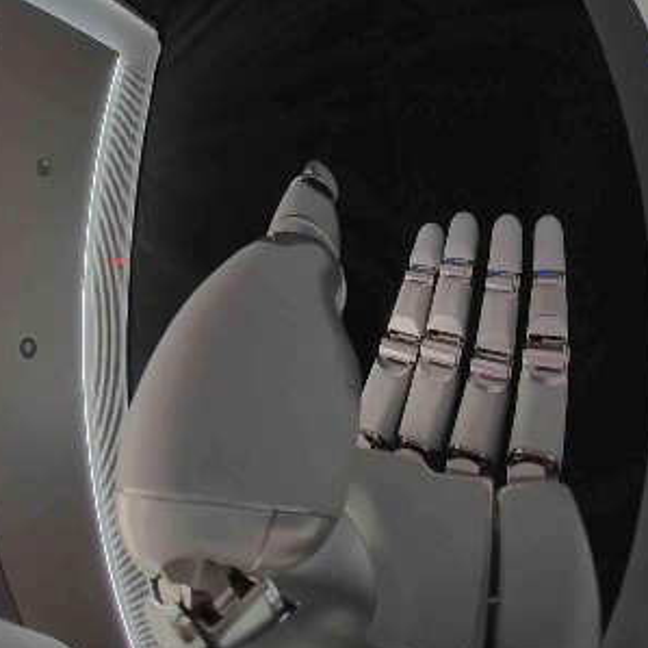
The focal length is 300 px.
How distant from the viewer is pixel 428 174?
47.9 centimetres

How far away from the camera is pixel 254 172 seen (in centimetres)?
68.7

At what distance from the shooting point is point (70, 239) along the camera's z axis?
34.76 inches

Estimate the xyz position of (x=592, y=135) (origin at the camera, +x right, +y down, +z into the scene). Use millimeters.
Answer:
(450, -236, 321)

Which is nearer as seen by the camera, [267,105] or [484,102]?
[484,102]

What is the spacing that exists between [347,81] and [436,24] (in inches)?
8.52

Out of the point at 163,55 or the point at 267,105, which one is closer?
the point at 267,105

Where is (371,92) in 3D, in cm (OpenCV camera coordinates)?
(9.6, -37.9, 52.2)

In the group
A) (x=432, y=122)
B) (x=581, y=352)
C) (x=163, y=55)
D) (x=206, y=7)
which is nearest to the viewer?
(x=581, y=352)

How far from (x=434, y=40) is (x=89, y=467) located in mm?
1622

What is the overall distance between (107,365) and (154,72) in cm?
104.3

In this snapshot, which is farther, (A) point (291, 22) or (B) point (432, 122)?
(A) point (291, 22)

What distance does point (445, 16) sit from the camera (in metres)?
0.429

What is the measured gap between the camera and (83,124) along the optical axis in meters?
0.842

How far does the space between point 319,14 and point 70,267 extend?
3.705 ft

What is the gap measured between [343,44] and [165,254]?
753 millimetres

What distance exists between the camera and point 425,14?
0.448 m

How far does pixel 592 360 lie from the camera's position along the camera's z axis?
36.0 centimetres

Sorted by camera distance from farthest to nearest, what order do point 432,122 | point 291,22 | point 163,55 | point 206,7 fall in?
point 163,55 → point 206,7 → point 291,22 → point 432,122

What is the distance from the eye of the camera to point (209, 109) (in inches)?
30.89

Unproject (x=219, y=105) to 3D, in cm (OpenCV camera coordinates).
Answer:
(-32.2, -51.9, 75.7)

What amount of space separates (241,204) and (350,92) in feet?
1.142

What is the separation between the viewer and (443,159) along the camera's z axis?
0.463m
